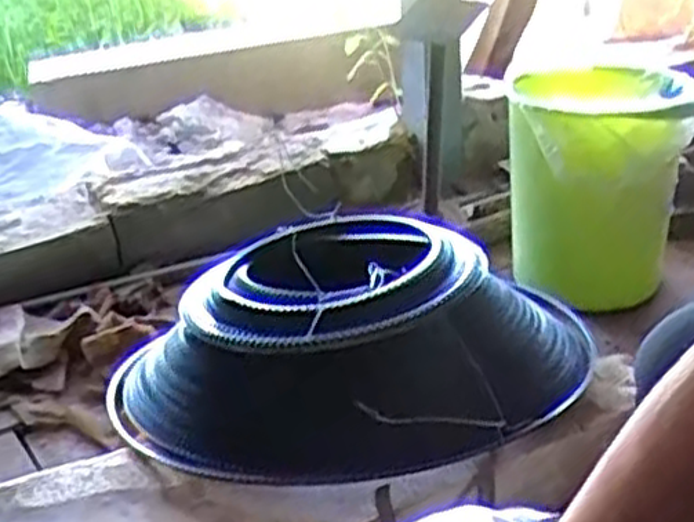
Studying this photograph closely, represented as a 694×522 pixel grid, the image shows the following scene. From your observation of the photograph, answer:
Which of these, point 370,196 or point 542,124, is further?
point 370,196

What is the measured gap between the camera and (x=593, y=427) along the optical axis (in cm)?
96.4

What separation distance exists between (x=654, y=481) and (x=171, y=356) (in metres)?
0.65

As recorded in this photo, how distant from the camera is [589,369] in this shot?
1027 mm

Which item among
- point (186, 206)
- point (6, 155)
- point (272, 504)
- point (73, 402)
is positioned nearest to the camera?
point (272, 504)

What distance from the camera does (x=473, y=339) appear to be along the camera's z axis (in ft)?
3.10

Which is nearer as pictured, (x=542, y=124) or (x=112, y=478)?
(x=112, y=478)

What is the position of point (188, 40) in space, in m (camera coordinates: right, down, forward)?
(-0.476, -0.661, 2.812)

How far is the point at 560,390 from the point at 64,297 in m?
0.72

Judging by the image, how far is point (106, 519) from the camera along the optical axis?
0.86 meters

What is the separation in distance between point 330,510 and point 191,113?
1367 mm

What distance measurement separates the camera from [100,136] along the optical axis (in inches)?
73.39

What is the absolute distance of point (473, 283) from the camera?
1.00 meters

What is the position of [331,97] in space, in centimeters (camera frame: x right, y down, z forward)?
(-3.6, -39.2, 225.6)

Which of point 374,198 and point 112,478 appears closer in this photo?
point 112,478

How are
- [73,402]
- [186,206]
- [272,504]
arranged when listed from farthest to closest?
[186,206] > [73,402] > [272,504]

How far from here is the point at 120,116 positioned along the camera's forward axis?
6.583 feet

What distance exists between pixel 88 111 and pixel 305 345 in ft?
3.98

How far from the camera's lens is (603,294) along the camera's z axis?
1289mm

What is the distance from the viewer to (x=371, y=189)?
1.64 m

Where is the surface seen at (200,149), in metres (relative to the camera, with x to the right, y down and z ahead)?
(-0.330, -0.250, 2.119)

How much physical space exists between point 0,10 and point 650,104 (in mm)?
1930

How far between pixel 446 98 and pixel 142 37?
4.587 ft
